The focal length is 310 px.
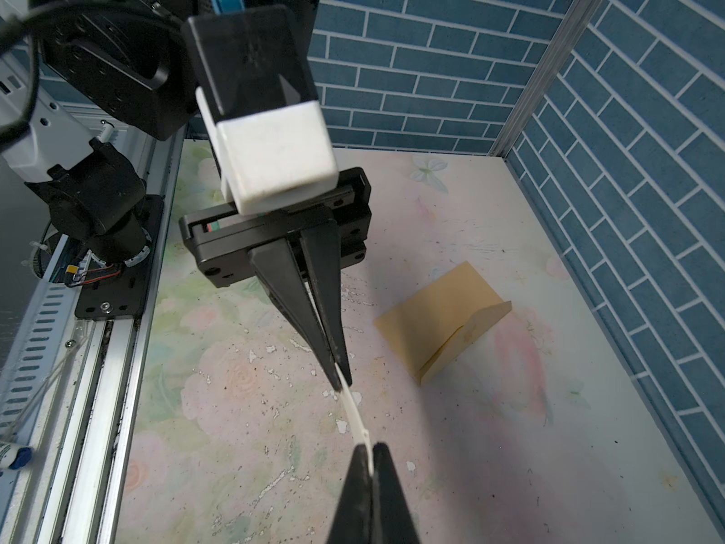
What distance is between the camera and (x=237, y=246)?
15.2 centimetres

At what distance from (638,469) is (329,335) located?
531 mm

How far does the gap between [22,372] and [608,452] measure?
745mm

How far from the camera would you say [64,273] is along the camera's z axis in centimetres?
41.0

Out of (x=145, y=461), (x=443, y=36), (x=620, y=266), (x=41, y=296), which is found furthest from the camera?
(x=443, y=36)

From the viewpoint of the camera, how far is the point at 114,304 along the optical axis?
39.4 centimetres

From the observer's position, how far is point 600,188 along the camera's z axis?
575 mm

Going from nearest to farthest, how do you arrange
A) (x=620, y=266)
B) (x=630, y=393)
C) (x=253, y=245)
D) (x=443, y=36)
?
(x=253, y=245), (x=630, y=393), (x=620, y=266), (x=443, y=36)

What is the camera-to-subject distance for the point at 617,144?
543 mm

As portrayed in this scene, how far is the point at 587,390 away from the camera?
0.464 metres

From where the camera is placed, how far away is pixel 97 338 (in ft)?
1.235

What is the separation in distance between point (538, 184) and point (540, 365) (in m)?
0.426

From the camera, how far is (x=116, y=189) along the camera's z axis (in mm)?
350

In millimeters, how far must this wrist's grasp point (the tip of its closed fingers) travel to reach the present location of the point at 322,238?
100

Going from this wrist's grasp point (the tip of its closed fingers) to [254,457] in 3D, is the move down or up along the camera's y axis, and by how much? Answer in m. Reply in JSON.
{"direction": "down", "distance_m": 0.142}

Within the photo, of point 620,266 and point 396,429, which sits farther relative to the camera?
point 620,266

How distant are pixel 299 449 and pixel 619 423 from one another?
1.539 ft

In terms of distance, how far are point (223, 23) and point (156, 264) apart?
1.464 feet

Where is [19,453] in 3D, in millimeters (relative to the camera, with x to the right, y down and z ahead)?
(-330, 162, 292)

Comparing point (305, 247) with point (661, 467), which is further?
point (661, 467)

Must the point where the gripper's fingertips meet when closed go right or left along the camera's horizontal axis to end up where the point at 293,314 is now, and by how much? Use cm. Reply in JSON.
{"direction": "left", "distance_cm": 3.5}

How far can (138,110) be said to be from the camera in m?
0.190

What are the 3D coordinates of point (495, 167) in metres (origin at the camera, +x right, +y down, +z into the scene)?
(0.322, -0.234, 0.741)

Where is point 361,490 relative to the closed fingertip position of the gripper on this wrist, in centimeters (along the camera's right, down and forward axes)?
(-0.1, -0.5, -2.0)

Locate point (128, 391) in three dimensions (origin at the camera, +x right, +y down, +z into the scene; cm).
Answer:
(-27.2, 13.1, 35.5)

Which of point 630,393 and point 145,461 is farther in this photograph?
point 630,393

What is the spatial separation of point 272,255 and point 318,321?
3.9 cm
